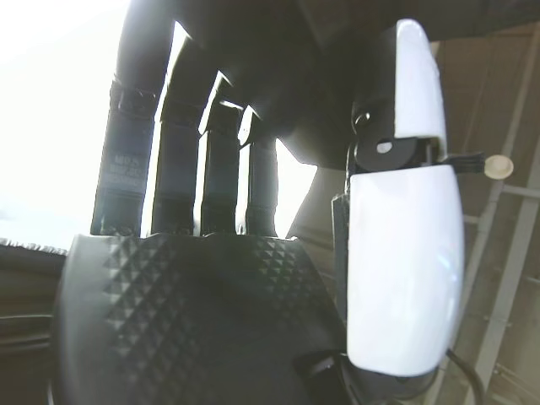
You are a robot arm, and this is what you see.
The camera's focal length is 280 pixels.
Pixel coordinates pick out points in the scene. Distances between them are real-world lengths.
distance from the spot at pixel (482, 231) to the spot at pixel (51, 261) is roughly 220.3 cm
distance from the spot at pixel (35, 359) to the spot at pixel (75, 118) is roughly 35.1 cm
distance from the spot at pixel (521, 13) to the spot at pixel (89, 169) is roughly 122.1 cm
